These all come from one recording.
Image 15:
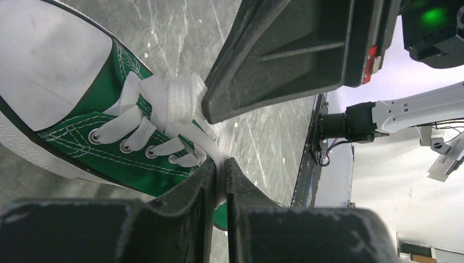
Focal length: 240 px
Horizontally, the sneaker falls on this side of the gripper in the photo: left
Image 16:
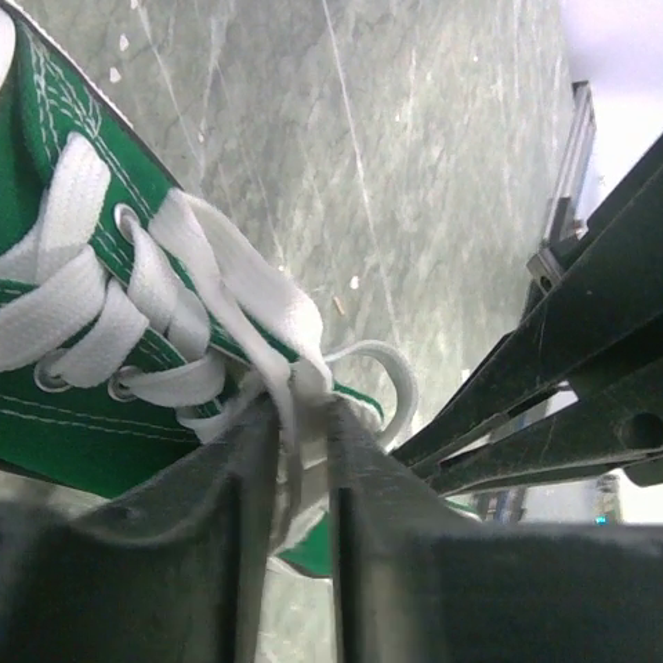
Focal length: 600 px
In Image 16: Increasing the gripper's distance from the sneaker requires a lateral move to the right.
